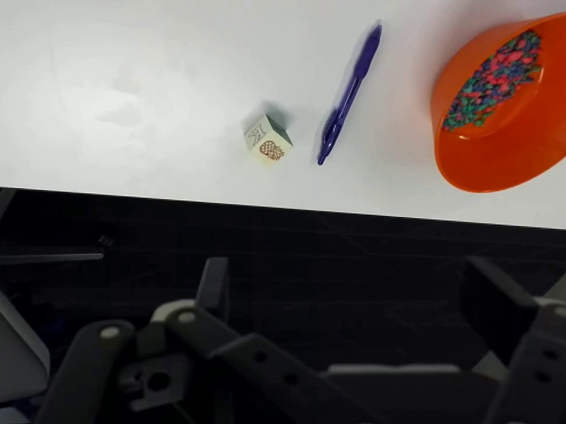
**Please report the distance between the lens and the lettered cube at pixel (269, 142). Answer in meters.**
0.391 m

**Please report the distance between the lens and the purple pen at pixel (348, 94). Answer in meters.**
0.408 m

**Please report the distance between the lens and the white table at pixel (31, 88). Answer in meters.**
0.337 m

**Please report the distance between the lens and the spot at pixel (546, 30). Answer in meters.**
0.396 m

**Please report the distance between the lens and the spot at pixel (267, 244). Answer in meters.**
1.582 m

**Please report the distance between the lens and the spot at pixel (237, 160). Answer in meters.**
0.432 m

